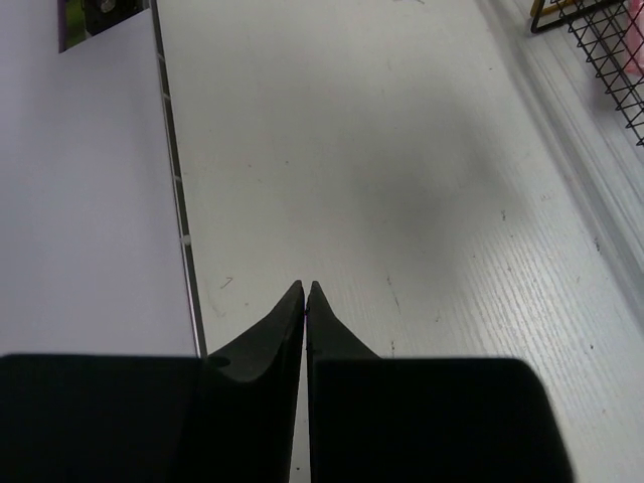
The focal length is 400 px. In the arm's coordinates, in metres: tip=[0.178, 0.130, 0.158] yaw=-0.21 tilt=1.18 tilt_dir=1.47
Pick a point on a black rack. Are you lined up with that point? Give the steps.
Black rack: pixel (600, 24)
Where the gripper would land if lowered straight down: (364, 325)
Gap right in the picture ~ 0.186 m
Gap up in the picture ~ 0.222 m
Picture right, in the arm's axes = (cos(yaw), sin(yaw)) = (cos(-0.21), sin(-0.21)) = (0.978, -0.208)
Picture up, in the arm's axes = (-sin(yaw), cos(yaw)) = (0.208, 0.978)
Move = gap right * picture right + gap up * picture up = 0.186 * (0.978, -0.208) + 0.222 * (0.208, 0.978) = (0.228, 0.178) m
New position = tip + move = (0.178, 0.130) + (0.228, 0.178) = (0.406, 0.308) m
Distance to move = sqrt(0.228**2 + 0.178**2) = 0.289 m
Lined up (within 0.02 m)? 0.289 >= 0.02, so no
